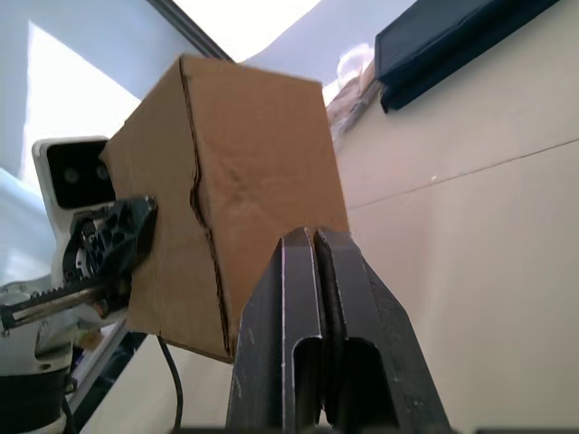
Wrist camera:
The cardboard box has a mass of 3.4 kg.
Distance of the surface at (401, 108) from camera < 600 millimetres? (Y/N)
Y
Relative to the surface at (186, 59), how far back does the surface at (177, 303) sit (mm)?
Around 22 millimetres
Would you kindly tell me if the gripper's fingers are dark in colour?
Yes, they are dark.
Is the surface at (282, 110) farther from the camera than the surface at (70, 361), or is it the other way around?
The surface at (70, 361)
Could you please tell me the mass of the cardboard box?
3.4 kg
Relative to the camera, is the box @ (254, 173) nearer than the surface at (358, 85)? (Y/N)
Y
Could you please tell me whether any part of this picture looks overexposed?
Yes, the bright areas toward the top and upper left look washed out.
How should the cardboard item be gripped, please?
Gently, to avoid crushing it.
